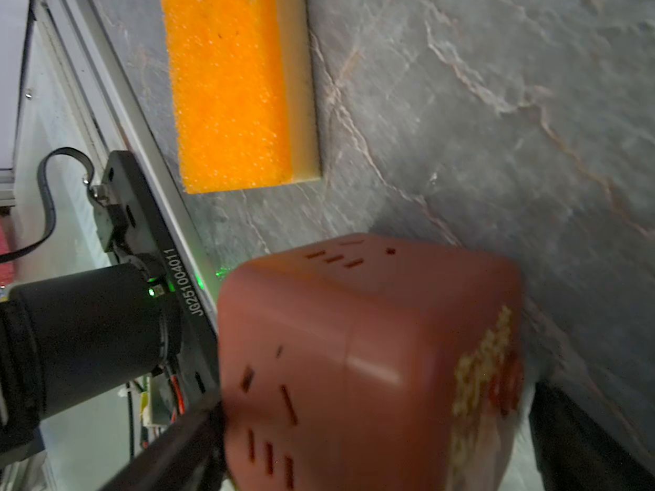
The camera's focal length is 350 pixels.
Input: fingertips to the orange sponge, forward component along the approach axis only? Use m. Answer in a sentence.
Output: It's 0.074 meters.
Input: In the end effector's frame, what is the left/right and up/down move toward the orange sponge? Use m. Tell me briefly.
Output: 0.054 meters to the left and 0.082 meters up.
